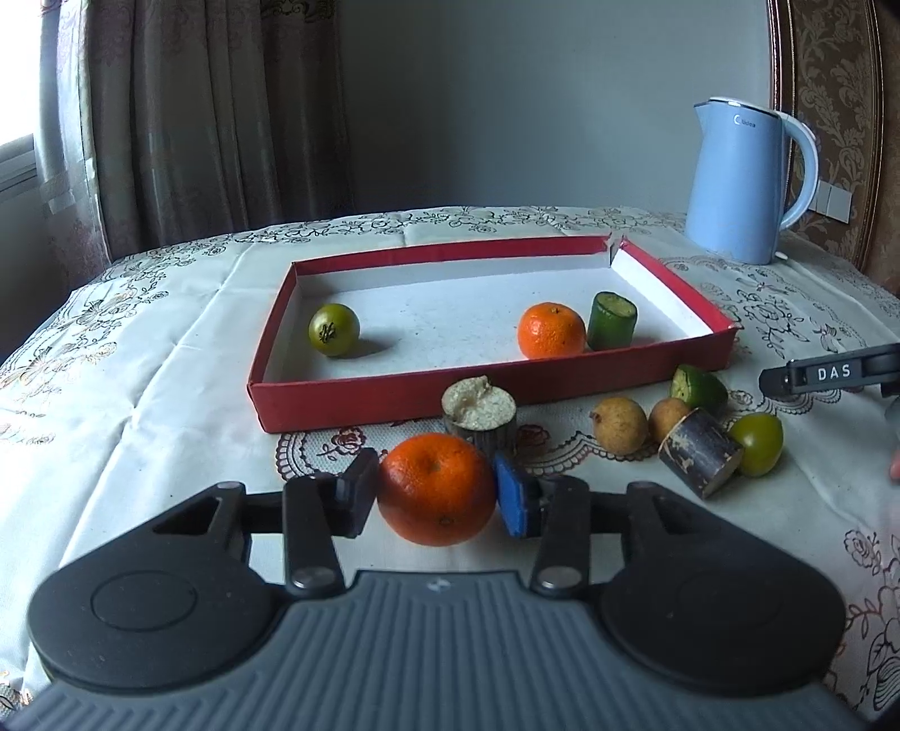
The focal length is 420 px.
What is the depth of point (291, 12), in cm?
79.8
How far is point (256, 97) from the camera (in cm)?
74.9
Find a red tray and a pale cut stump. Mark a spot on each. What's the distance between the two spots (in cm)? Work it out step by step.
Red tray: pixel (392, 397), depth ≈ 21.0 cm
Pale cut stump: pixel (478, 413), depth ≈ 18.9 cm
Offset across the image ≈ 4.1 cm
Depth offset = 21.0 − 18.9 = 2.1 cm
Total distance = √(offset across the image² + depth offset²) = √(4.1² + 2.1²) = 4.6 cm
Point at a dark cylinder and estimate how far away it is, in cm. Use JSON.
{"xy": [701, 451], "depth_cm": 16.1}
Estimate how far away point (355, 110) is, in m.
1.113
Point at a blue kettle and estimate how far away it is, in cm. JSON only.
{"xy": [742, 180], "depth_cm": 41.7}
